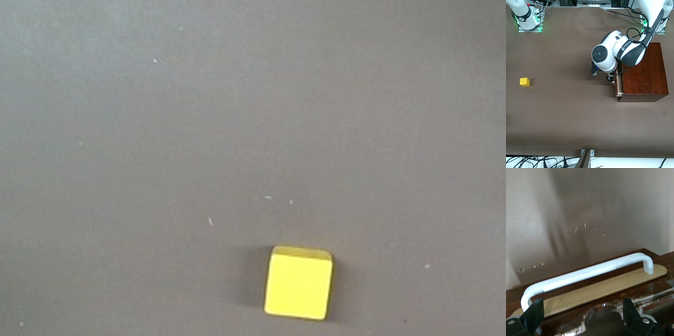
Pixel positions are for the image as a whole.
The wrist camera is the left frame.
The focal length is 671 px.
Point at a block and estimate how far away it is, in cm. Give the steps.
Pixel: (299, 283)
Opposite edges: (267, 278), (332, 286)
Span in the image = sqrt((332 - 267)**2 + (286 - 278)**2) = 65 px
True span ~ 5.2 cm
Distance from the camera = focal length * true span / span in the image = 671 * 5.2 / 65 = 53.7 cm
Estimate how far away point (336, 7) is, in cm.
55.7
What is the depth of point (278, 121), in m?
0.569
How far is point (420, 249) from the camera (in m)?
0.584
